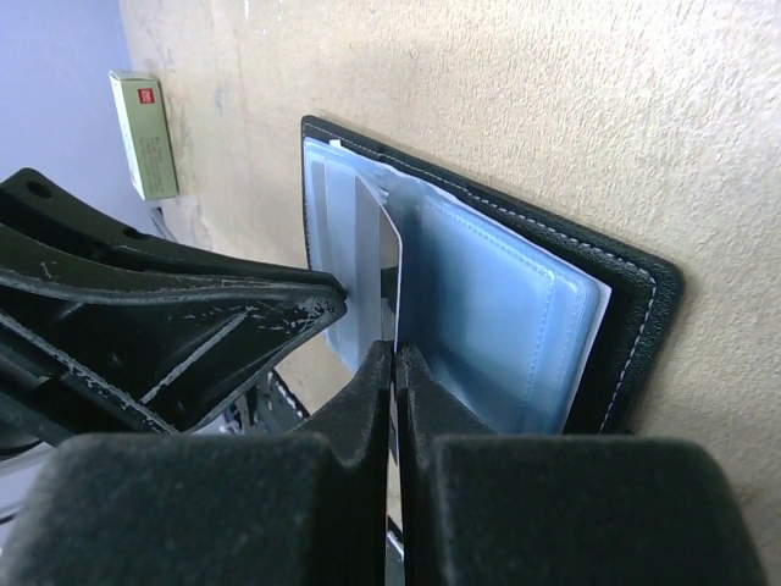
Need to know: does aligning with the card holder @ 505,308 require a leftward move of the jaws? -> no
